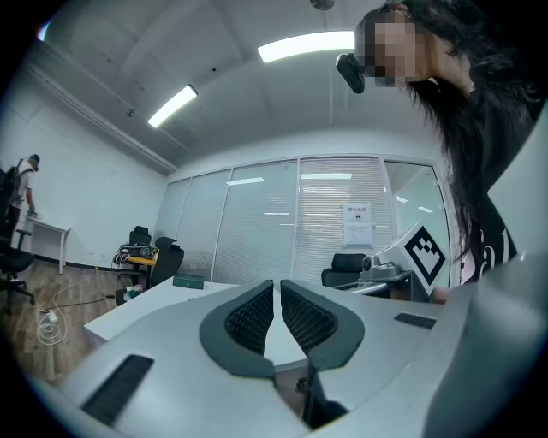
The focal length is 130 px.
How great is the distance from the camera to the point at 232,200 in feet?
5.96

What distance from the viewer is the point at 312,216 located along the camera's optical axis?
140.7cm

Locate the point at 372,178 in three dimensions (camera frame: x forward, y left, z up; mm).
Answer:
(1291, -1173, 482)

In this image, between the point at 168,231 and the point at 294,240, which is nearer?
the point at 294,240

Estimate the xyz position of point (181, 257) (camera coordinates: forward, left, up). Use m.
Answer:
(1.092, 0.928, -0.393)

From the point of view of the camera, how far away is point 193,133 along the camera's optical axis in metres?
2.46

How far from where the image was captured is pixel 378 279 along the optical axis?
12.7 cm

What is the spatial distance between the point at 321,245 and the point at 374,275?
1.24 metres

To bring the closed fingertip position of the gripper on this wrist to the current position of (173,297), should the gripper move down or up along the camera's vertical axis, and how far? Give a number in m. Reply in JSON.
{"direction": "down", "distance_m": 0.433}

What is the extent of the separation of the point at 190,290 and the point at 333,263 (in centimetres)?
119.7

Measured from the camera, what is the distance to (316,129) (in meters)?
1.72

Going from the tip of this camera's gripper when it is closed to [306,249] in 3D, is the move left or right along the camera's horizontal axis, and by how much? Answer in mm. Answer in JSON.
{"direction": "right", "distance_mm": 337}

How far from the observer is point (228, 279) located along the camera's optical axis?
1.51 metres

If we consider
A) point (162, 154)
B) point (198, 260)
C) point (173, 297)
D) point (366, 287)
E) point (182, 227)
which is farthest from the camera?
point (162, 154)

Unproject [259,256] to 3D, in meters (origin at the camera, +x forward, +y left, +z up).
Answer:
(1.473, 0.173, -0.443)

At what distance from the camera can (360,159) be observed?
1.39 metres

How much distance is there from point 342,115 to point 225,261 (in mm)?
2880

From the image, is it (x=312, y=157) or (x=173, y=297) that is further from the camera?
(x=312, y=157)

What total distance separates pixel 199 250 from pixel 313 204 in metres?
1.73

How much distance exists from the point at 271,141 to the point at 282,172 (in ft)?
2.19

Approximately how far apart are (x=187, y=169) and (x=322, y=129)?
2.81 m

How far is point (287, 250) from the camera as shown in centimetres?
139.7

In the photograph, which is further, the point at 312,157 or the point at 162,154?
the point at 162,154

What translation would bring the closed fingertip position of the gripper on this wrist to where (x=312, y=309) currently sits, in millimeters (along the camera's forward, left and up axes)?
(-42, -15, -3)

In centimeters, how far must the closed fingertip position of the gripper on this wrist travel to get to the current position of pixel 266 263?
139.7

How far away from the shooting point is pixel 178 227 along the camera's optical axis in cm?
206.8

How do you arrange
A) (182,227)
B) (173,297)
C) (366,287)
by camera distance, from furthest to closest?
1. (182,227)
2. (173,297)
3. (366,287)
